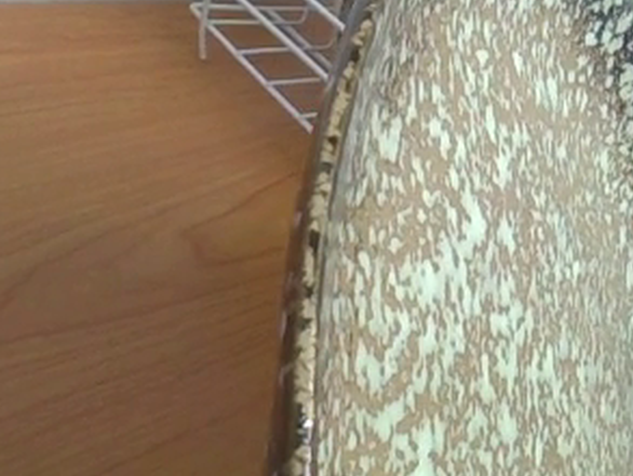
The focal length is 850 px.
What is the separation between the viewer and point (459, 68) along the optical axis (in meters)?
0.159

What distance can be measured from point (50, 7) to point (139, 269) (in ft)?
0.689

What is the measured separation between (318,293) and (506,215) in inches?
3.84

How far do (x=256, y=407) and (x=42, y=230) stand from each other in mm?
110

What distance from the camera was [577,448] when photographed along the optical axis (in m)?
0.199

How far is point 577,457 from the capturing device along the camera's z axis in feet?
0.649

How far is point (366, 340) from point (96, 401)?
0.589 feet

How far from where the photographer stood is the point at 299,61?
0.550 metres

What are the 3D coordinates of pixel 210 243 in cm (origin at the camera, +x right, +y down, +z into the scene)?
(-4.6, 0.2, 36.7)

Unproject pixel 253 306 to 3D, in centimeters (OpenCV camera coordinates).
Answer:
(-2.6, 2.8, 34.8)

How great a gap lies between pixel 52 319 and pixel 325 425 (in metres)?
0.210

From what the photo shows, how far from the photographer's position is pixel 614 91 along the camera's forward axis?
24.0cm

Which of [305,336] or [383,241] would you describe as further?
[383,241]

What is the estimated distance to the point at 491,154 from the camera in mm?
172

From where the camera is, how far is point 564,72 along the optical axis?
21.1 centimetres

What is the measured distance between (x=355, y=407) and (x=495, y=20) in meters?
0.093

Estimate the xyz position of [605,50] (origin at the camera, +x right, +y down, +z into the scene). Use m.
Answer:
(0.078, -0.050, 0.232)

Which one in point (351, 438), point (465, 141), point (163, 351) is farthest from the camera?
point (163, 351)

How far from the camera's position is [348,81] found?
0.099 m

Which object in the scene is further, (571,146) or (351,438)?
(571,146)

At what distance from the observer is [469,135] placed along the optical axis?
0.533 feet

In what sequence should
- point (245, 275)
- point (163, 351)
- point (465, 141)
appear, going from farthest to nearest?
point (245, 275)
point (163, 351)
point (465, 141)
